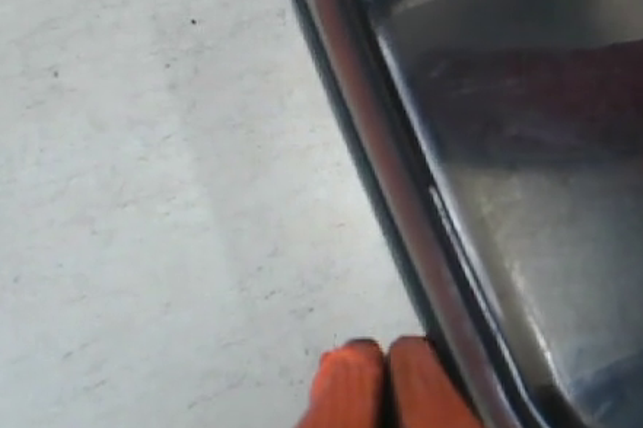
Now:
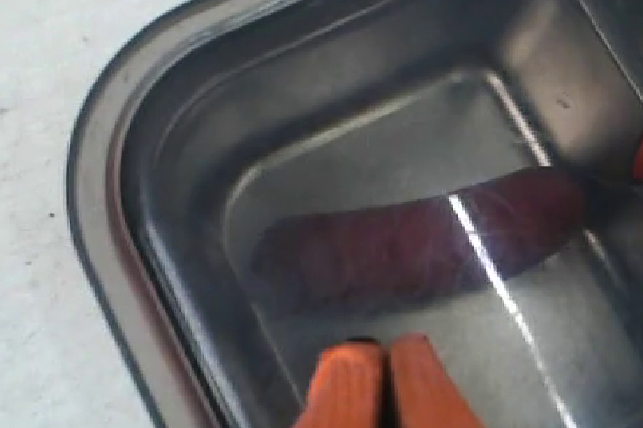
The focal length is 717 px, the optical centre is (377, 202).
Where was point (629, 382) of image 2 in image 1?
out of view
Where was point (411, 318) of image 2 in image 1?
[543, 172]
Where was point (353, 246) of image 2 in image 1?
[505, 81]
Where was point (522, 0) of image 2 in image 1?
out of view
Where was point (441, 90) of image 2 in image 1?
out of view
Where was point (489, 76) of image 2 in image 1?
out of view
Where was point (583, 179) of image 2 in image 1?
out of view
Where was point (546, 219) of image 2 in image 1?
out of view
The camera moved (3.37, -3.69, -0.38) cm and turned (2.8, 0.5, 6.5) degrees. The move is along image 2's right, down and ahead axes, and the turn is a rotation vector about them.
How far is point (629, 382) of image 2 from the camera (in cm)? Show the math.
Match in image 1: out of view, so can't triangulate
Estimated depth ≈ 20.9 cm
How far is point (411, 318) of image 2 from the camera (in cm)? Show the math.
Match in image 1: (543, 172)
Lens distortion: small
Corrected for the turn = (543, 172) rotated by (-2.8, -0.5, -6.5) degrees = (534, 189)
Parallax in y = 189 - 318 = -129 px
Pixels from centre = 189 - 202 = -13 px
Depth = (focal length × move down - pixels from centre × move ahead) / parallax = (717 × (-3.69) - (-13) × (-0.38)) / (-129) = (-2645.73 - 4.94) / (-129) = -2650.67 / (-129) = 20.5 cm
